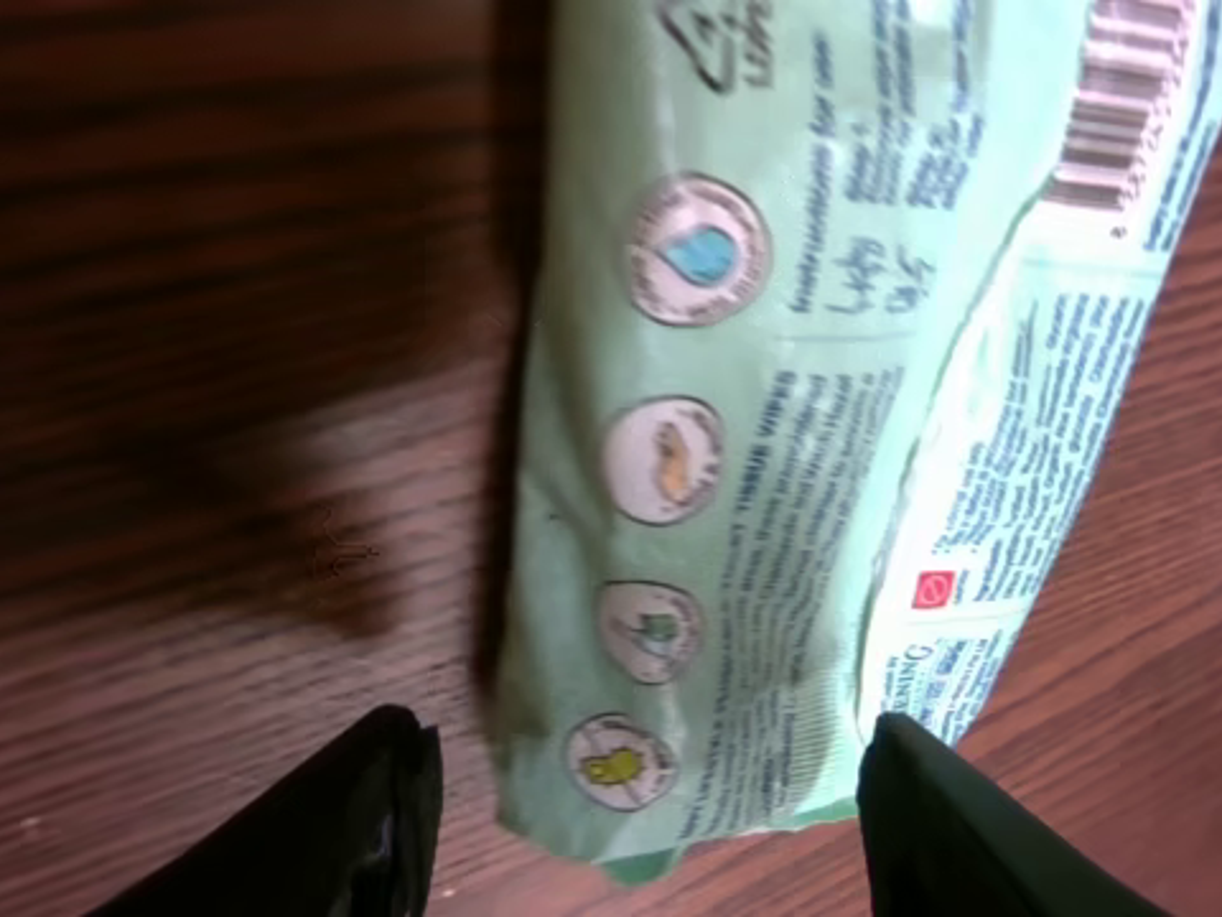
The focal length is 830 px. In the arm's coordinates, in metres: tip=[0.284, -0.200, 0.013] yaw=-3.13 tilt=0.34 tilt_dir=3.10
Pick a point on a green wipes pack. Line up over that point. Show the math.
Green wipes pack: pixel (871, 192)
Going straight down, the gripper lands at: (625, 753)
Offset right in the picture ≈ 0.021 m
Offset up in the picture ≈ 0.062 m
Picture right, in the arm's axes = (cos(yaw), sin(yaw)) = (cos(-3.13), sin(-3.13)) = (-1.000, -0.012)
Picture up, in the arm's axes = (-sin(yaw), cos(yaw)) = (0.012, -1.000)
Move = offset right * picture right + offset up * picture up = 0.021 * (-1.000, -0.012) + 0.062 * (0.012, -1.000) = (-0.020, -0.062) m
New position = tip + move = (0.284, -0.200) + (-0.020, -0.062) = (0.264, -0.262) m
Distance to move = sqrt((-0.020)^2 + (-0.062)^2) = 0.065 m
Lined up already (within 0.02 m)? 0.065 >= 0.02, so no
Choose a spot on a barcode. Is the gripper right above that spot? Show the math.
Barcode: pixel (1121, 77)
Going straight down, the gripper lands at: (625, 753)
Offset right in the picture ≈ 0.050 m
Offset up in the picture ≈ 0.070 m
Picture right, in the arm's axes = (cos(yaw), sin(yaw)) = (cos(-3.13), sin(-3.13)) = (-1.000, -0.012)
Picture up, in the arm's axes = (-sin(yaw), cos(yaw)) = (0.012, -1.000)
Move = offset right * picture right + offset up * picture up = 0.050 * (-1.000, -0.012) + 0.070 * (0.012, -1.000) = (-0.049, -0.071) m
New position = tip + move = (0.284, -0.200) + (-0.049, -0.071) = (0.235, -0.271) m
Distance to move = sqrt((-0.049)^2 + (-0.071)^2) = 0.086 m
Lined up (within 0.02 m)? 0.086 >= 0.02, so no
